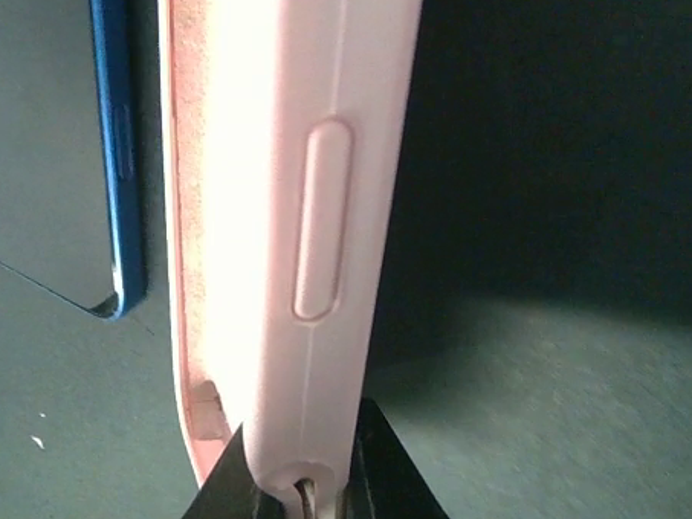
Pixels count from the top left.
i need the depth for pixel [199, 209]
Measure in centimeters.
11.1cm
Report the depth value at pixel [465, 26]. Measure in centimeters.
8.7cm
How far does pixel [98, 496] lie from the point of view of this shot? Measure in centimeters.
21.0cm
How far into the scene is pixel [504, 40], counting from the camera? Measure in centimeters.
8.5cm
